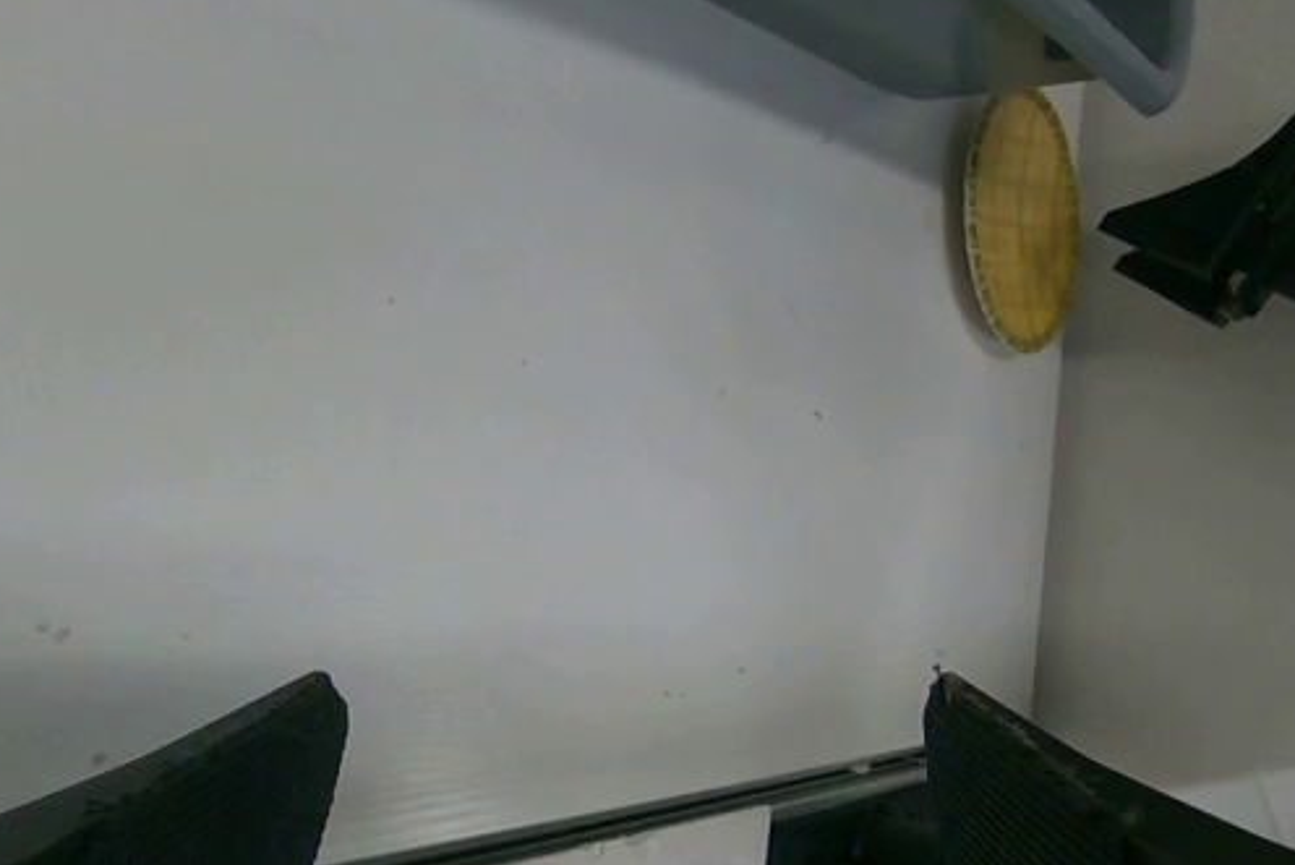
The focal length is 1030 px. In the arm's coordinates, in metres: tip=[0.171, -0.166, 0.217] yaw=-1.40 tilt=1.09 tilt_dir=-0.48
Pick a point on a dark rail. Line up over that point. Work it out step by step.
Dark rail: pixel (617, 819)
Spot straight below the gripper: (85, 580)
Error right in the image ≈ 0.214 m
Error up in the image ≈ -0.124 m
Image right, in the arm's axes = (cos(yaw), sin(yaw)) = (cos(-1.40), sin(-1.40)) = (0.170, -0.985)
Image up, in the arm's axes = (-sin(yaw), cos(yaw)) = (0.985, 0.170)
Move = error right * image right + error up * image up = 0.214 * (0.170, -0.985) + (-0.124) * (0.985, 0.170) = (-0.086, -0.232) m
Goal = tip + move = (0.171, -0.166) + (-0.086, -0.232) = (0.085, -0.398) m
Length of the move = sqrt((-0.086)^2 + (-0.232)^2) = 0.247 m
Lined up already (within 0.02 m)? 0.247 >= 0.02, so no
